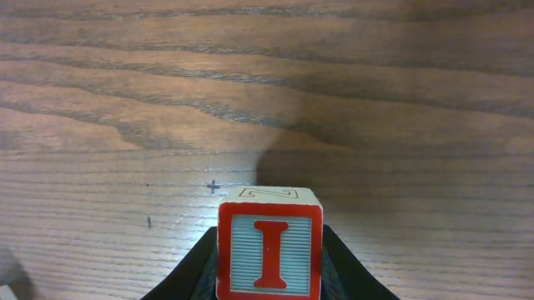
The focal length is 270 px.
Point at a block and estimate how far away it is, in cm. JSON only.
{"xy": [269, 228], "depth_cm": 7.5}
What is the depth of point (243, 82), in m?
0.120
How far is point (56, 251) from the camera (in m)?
0.143
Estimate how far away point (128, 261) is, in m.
0.136
